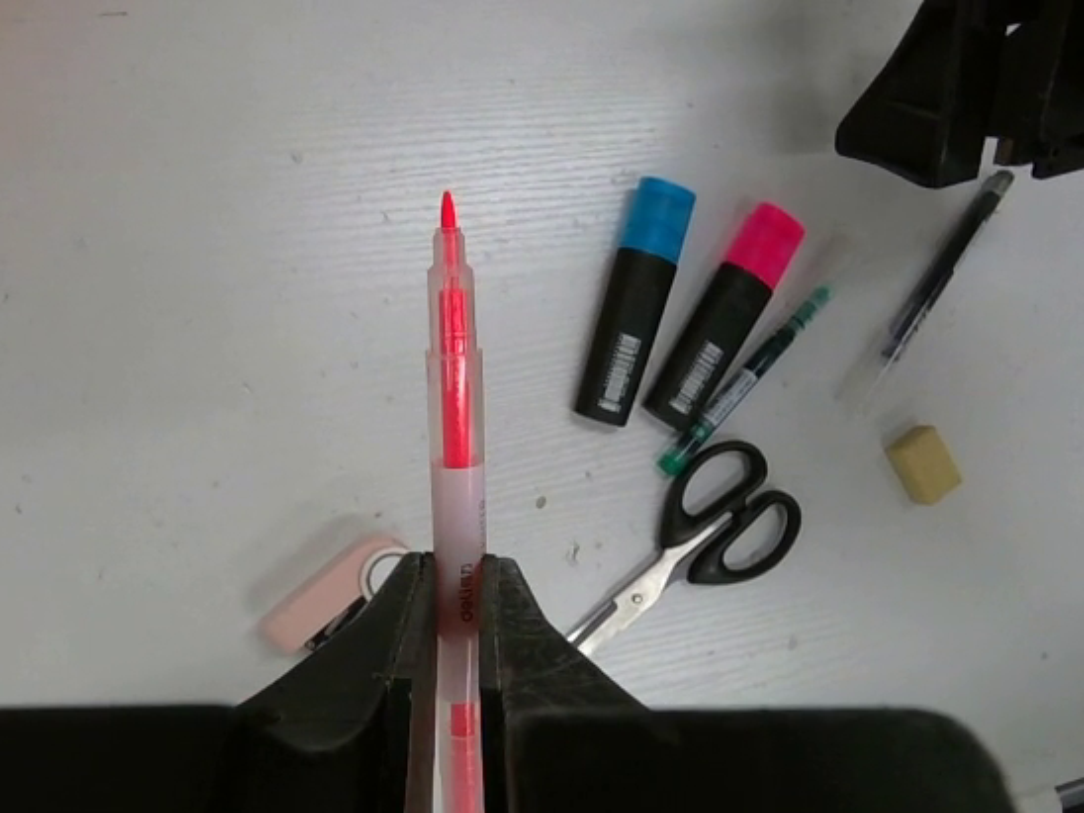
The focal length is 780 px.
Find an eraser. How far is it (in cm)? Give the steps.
Position in the image: (918, 455)
Opposite edges: (905, 431), (941, 498)
Size in pixels = √((941 - 905)² + (498 - 431)²) = 76 px
True size ≈ 3.6 cm
Depth = focal length · true size / size in pixels = 780 · 3.6 / 76 = 36.9 cm
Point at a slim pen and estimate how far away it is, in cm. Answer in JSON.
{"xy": [457, 475], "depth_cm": 13.8}
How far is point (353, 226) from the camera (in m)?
0.313
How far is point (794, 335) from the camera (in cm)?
34.9
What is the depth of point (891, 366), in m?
0.367
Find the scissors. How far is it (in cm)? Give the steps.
Position in the image: (695, 542)
Opposite edges: (599, 648), (762, 484)
Size in pixels = √((762 - 599)² + (648 - 484)²) = 231 px
True size ≈ 10.8 cm
Depth = focal length · true size / size in pixels = 780 · 10.8 / 231 = 36.5 cm
